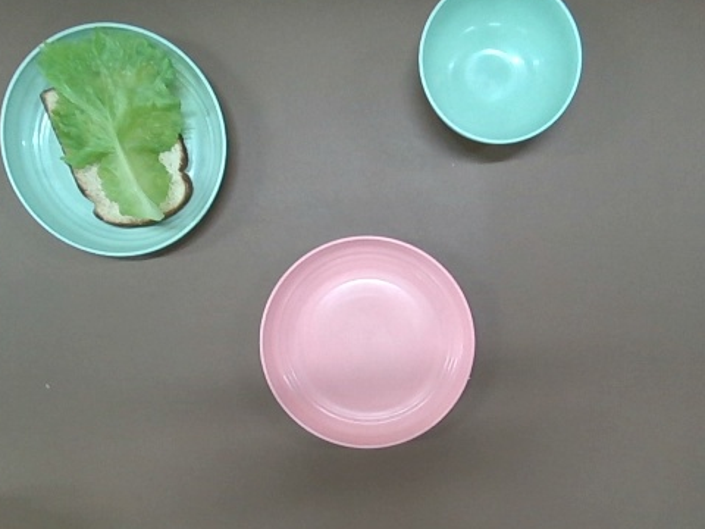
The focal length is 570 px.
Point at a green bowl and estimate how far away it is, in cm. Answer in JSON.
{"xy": [500, 44], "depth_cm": 50.0}
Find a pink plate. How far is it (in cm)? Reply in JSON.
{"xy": [366, 331], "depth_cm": 54.5}
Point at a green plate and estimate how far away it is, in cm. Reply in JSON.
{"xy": [40, 177], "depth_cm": 51.8}
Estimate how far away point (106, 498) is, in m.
0.569
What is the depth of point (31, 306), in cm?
54.4
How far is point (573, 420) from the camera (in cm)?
55.9
